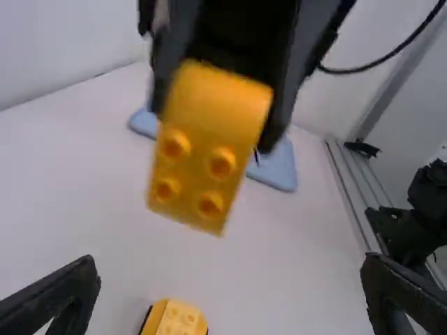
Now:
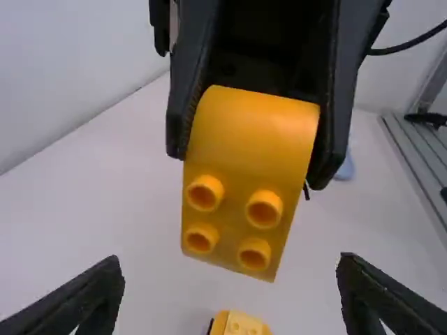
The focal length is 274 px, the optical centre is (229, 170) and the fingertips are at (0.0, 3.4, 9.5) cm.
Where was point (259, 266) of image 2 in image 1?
[212, 215]
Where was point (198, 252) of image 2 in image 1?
[162, 201]
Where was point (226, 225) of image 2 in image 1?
[189, 177]
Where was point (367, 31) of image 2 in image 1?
[319, 37]
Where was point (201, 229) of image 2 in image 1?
[168, 180]
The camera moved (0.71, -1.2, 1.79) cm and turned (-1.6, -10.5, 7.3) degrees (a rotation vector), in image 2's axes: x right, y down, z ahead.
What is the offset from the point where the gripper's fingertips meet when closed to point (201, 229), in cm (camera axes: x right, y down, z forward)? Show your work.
Same point in image 1: (168, 180)
Lens distortion: small
With the camera's turn undone = (168, 180) rotated by (1.6, 10.5, -7.3) degrees = (220, 177)
Shift in y = 177 − 229 = -52 px
Pixels from centre = 177 − 170 = 7 px
Depth = (focal length × move down − pixels from centre × move ahead) ÷ shift = (274 × (-1.2) − 7 × 1.79) ÷ (-52) = (-328.8 − 12.53) ÷ (-52) = -341.33 ÷ (-52) = 6.6 cm
Right of the camera = (x − centre x) × depth ÷ focal length = (201 − 229) × 6.6 ÷ 274 = -0.7 cm
Down from the camera = (y − centre y) × depth ÷ focal length = (229 − 170) × 6.6 ÷ 274 = 1.4 cm
From the fingertips = (right, down, depth) − fingertips = (-0.7, 1.4, 6.6) − (0.0, 3.4, 9.5) = (-0.7, -2.0, -2.9) cm
Between the fingers? no
